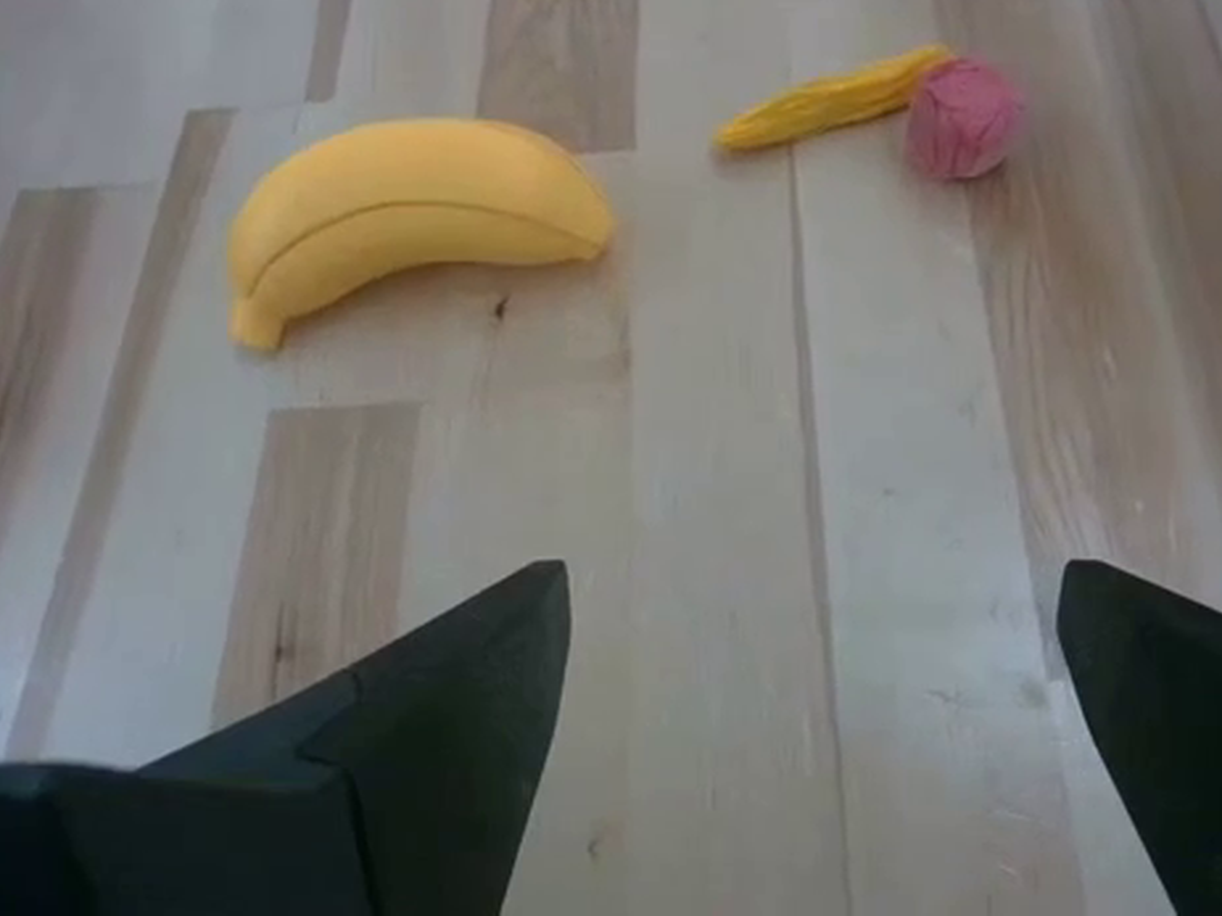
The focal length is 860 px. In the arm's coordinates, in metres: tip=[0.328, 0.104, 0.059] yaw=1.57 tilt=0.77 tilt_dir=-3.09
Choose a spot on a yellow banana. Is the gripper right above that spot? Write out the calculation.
Yellow banana: pixel (830, 101)
Going straight down, the gripper lands at: (807, 680)
Gap right in the picture ≈ 0.010 m
Gap up in the picture ≈ 0.147 m
Picture right, in the arm's axes = (cos(yaw), sin(yaw)) = (cos(1.57), sin(1.57)) = (0.001, 1.000)
Picture up, in the arm's axes = (-sin(yaw), cos(yaw)) = (-1.000, 0.001)
Move = gap right × picture right + gap up × picture up = 0.010 × (0.001, 1.000) + 0.147 × (-1.000, 0.001) = (-0.147, 0.010) m
New position = tip + move = (0.328, 0.104) + (-0.147, 0.010) = (0.181, 0.114) m
Distance to move = √((-0.147)² + 0.010²) = 0.147 m
Lined up (within 0.02 m)? 0.147 ≥ 0.02, so no
